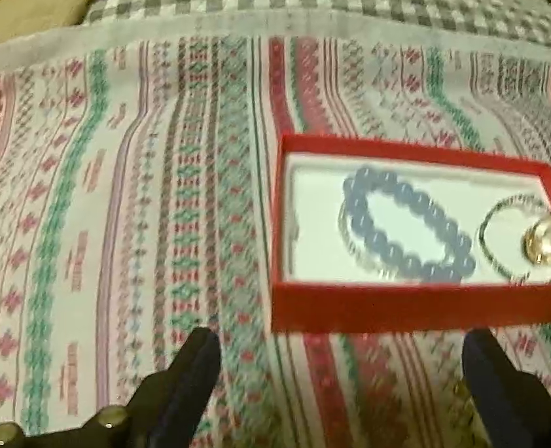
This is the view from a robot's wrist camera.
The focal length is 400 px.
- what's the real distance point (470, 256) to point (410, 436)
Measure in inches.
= 4.0
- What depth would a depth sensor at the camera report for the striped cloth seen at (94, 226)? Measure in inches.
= 9.3
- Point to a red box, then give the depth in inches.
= (421, 308), 7.1 inches
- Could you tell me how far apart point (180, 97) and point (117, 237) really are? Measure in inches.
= 5.9
